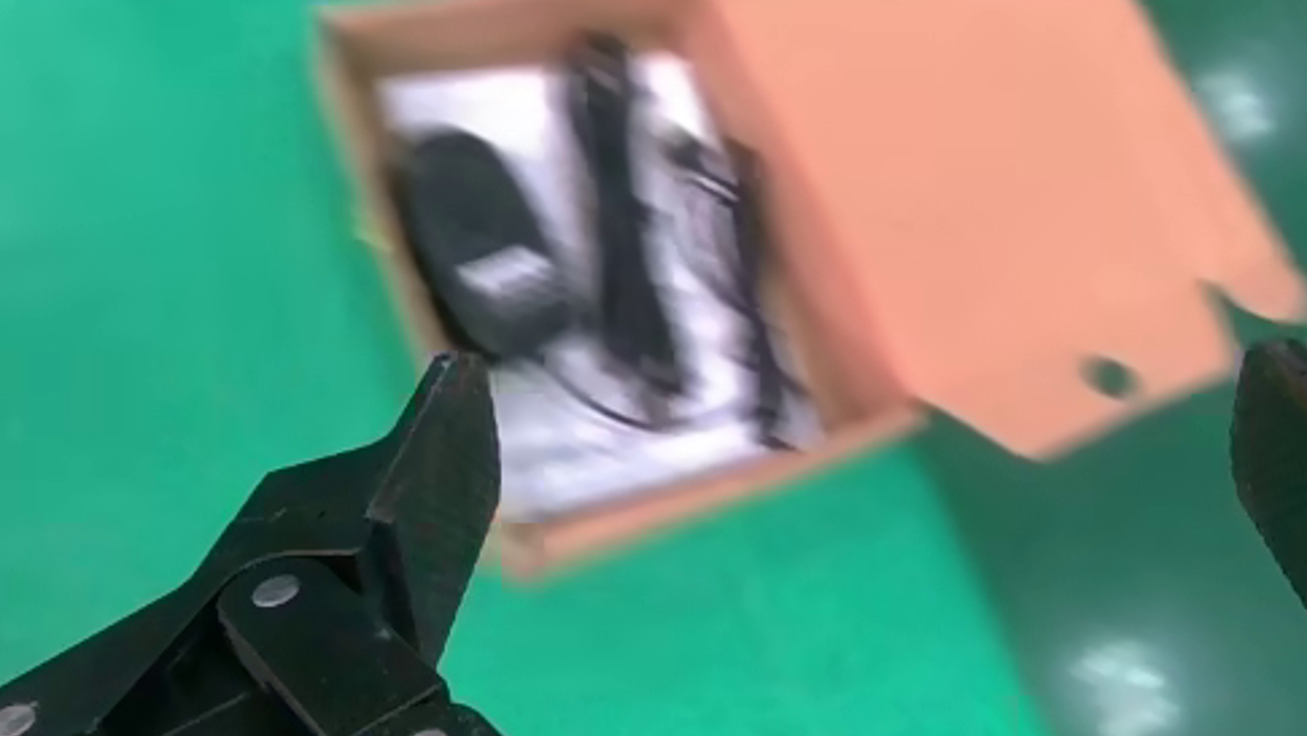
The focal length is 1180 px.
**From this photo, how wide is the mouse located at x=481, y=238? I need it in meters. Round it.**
0.05 m

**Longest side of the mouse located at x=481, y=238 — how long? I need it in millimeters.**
107 mm

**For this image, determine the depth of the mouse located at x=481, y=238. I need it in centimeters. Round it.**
49 cm

